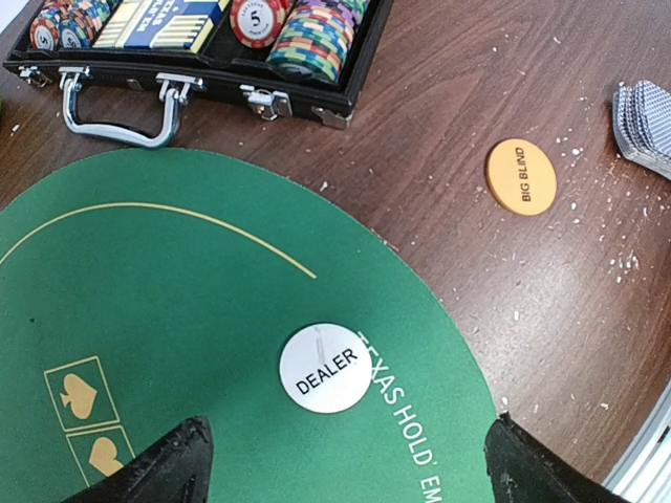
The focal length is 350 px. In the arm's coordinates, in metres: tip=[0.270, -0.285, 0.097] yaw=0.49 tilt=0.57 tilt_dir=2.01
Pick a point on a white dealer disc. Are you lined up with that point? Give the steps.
White dealer disc: at (325, 361)
Spot straight below the gripper: (345, 384)
Gap right in the picture ~ -0.010 m
Gap up in the picture ~ 0.013 m
Picture right, in the arm's axes = (cos(yaw), sin(yaw)) = (cos(0.49), sin(0.49)) = (0.882, 0.471)
Picture up, in the arm's axes = (-sin(yaw), cos(yaw)) = (-0.471, 0.882)
Move = gap right * picture right + gap up * picture up = -0.010 * (0.882, 0.471) + 0.013 * (-0.471, 0.882) = (-0.015, 0.007) m
New position = tip + move = (0.270, -0.285) + (-0.015, 0.007) = (0.255, -0.278) m
Distance to move = sqrt((-0.015)**2 + 0.007**2) = 0.017 m
Lined up (within 0.02 m)? 0.017 < 0.02, so yes
